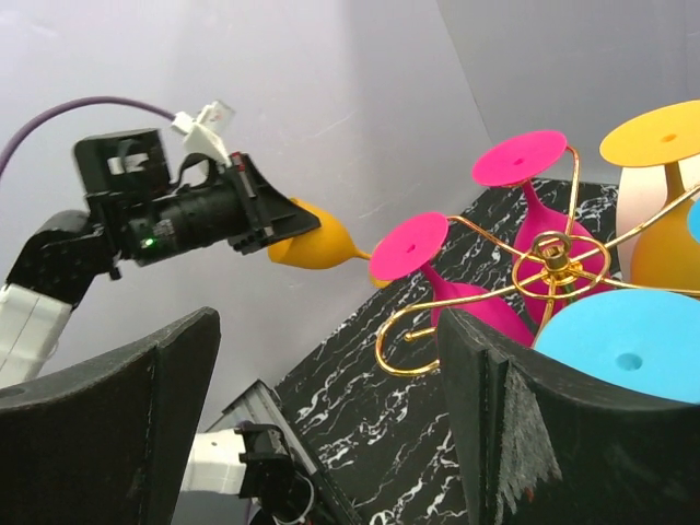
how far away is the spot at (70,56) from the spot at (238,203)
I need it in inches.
roughly 16.0 inches
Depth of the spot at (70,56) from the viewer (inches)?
23.7 inches from the camera.
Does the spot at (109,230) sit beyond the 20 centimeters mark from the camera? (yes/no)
yes
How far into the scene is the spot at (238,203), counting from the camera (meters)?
0.431 meters or so.
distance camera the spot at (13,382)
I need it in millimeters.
384 millimeters from the camera.
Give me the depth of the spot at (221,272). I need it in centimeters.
The camera is 78.5 centimeters from the spot at (221,272).
